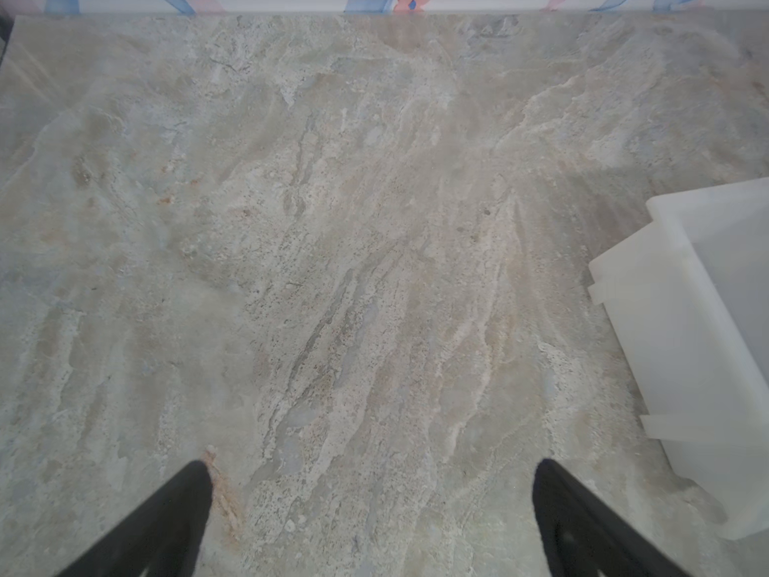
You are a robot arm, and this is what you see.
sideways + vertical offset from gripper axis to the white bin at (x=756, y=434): right: 187 millimeters, down: 49 millimeters
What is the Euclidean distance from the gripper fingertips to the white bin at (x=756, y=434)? 200 millimeters
